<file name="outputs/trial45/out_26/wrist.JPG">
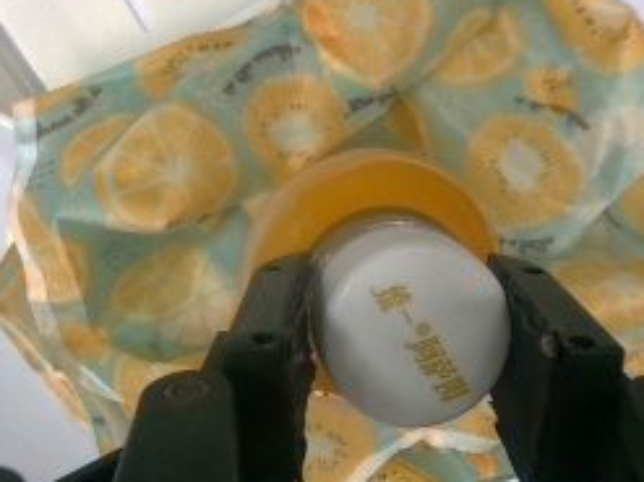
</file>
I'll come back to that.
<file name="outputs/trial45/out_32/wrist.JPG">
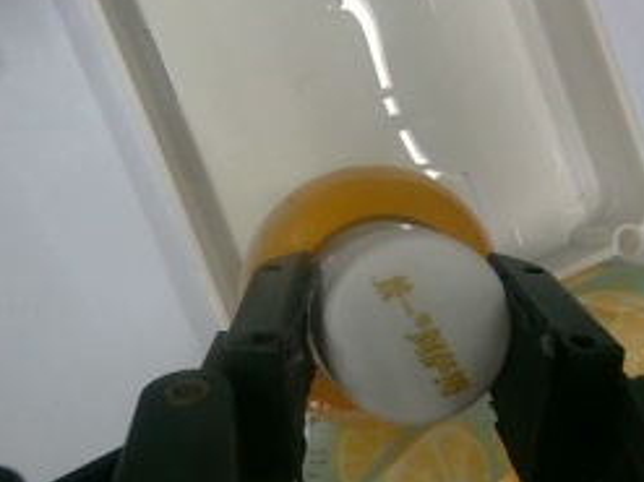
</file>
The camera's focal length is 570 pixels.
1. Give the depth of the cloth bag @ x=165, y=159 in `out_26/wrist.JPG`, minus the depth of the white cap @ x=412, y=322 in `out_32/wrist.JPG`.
9.6 cm.
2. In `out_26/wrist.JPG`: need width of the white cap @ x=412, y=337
3.2 cm.
